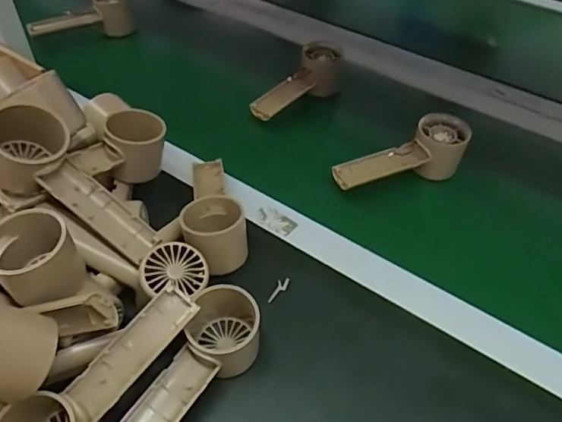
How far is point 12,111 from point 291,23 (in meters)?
0.61

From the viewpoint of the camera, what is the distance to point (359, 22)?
1016 mm

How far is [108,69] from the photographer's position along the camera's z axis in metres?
0.94

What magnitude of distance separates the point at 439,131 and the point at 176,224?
31.2cm

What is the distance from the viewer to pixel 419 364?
1.290 ft

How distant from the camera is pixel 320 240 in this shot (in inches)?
18.94

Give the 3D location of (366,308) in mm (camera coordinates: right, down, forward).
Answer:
(78, 89, 431)

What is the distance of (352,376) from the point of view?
15.57 inches

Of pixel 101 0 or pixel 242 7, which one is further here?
pixel 242 7

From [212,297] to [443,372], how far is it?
0.20m

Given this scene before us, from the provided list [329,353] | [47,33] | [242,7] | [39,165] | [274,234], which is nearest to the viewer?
[39,165]

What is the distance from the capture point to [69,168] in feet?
1.30

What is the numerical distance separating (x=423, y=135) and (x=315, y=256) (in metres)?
0.19

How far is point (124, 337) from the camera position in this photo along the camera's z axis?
349 millimetres

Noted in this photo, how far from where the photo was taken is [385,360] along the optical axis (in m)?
0.40

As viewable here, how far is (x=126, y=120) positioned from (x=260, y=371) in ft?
0.87

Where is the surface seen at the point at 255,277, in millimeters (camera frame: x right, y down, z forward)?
(-23, 61, 437)

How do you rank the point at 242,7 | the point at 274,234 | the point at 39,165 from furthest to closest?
the point at 242,7
the point at 274,234
the point at 39,165

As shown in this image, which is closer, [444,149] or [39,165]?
[39,165]

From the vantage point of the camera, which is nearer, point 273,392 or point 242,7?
point 273,392

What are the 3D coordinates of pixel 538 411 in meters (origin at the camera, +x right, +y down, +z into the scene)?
(0.197, 0.153, 0.361)

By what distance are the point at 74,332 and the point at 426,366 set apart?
0.28 metres

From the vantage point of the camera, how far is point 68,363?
352mm
